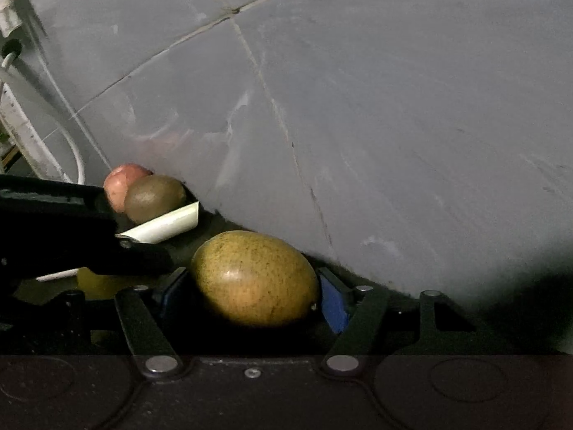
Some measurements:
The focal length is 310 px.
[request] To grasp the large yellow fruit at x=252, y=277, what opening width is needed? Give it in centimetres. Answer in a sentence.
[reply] The width of the large yellow fruit at x=252, y=277 is 3.8 cm.
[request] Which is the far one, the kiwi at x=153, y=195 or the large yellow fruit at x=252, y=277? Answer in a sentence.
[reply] Comparing the kiwi at x=153, y=195 with the large yellow fruit at x=252, y=277, the object at greater depth is the kiwi.
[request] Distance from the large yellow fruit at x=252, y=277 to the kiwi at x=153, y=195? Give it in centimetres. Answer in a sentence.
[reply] Going straight from the kiwi at x=153, y=195 to the large yellow fruit at x=252, y=277 covers 17.5 cm.
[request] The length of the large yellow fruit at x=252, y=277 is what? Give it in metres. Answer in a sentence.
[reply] Taking its longest dimension, the large yellow fruit at x=252, y=277 measures about 0.055 m.
